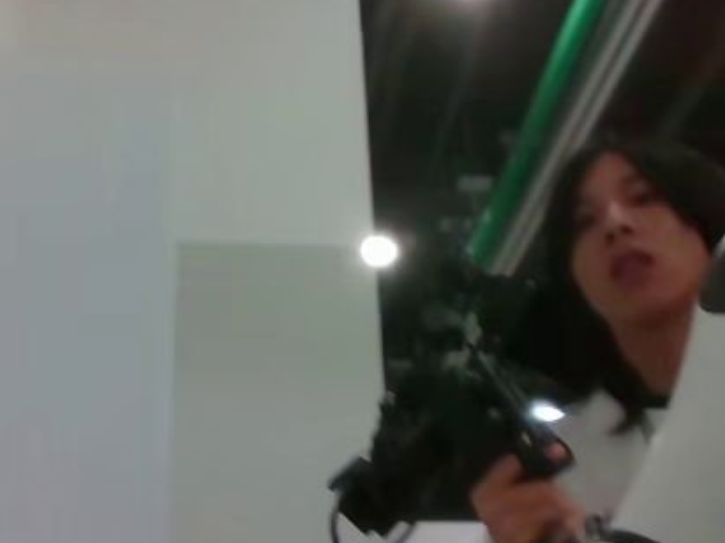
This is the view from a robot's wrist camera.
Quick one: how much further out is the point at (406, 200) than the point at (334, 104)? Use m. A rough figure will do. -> 2.8 m
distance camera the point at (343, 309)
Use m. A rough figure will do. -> 2.0 m
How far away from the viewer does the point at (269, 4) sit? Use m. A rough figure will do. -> 2.4 m
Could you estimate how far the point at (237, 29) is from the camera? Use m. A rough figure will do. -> 2.3 m
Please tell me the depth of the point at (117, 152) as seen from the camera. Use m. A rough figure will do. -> 1.0 m
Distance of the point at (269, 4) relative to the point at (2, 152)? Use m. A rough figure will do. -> 1.5 m
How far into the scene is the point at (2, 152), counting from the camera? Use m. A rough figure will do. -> 1.0 m
